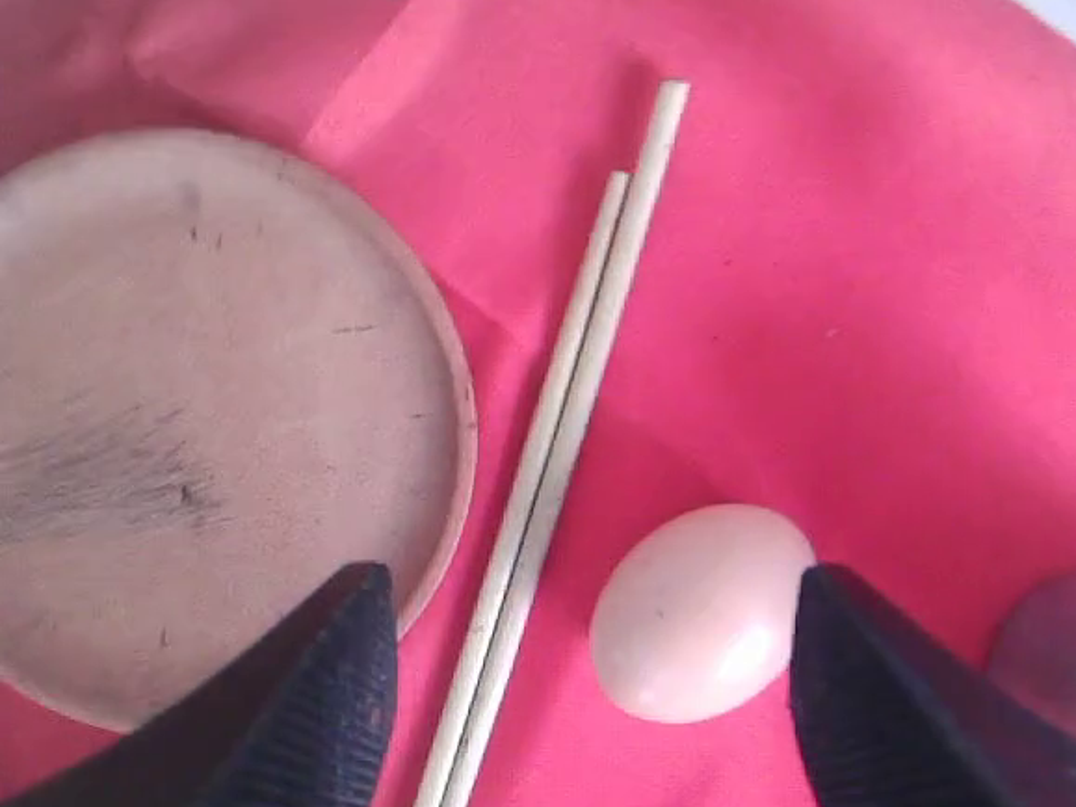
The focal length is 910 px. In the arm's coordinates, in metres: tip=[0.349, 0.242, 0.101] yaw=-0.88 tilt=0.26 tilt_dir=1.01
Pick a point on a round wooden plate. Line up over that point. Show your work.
Round wooden plate: pixel (236, 406)
Where the gripper would land: (625, 460)
Gap right in the image ≈ -0.098 m
Gap up in the image ≈ 0.011 m
Image right, in the arm's axes = (cos(yaw), sin(yaw)) = (cos(-0.88), sin(-0.88)) = (0.637, -0.771)
Image up, in the arm's axes = (-sin(yaw), cos(yaw)) = (0.771, 0.637)
Move = gap right × image right + gap up × image up = -0.098 × (0.637, -0.771) + 0.011 × (0.771, 0.637) = (-0.054, 0.083) m
Goal = tip + move = (0.349, 0.242) + (-0.054, 0.083) = (0.295, 0.325) m
Length of the move = √((-0.054)² + 0.083²) = 0.099 m
Lined up already (within 0.02 m)? 0.099 ≥ 0.02, so no
